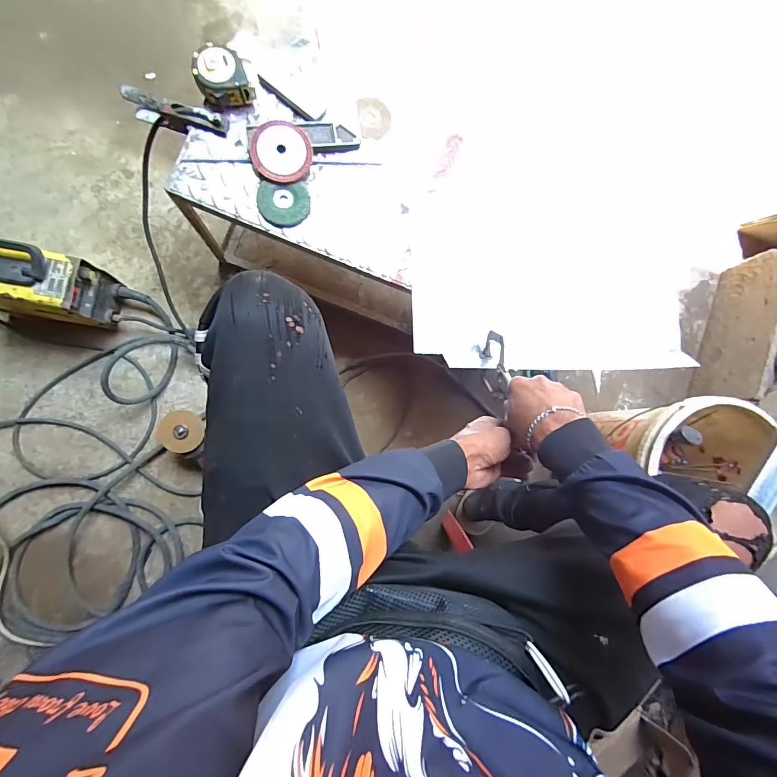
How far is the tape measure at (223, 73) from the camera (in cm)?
60.2
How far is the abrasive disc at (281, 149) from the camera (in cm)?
61.8
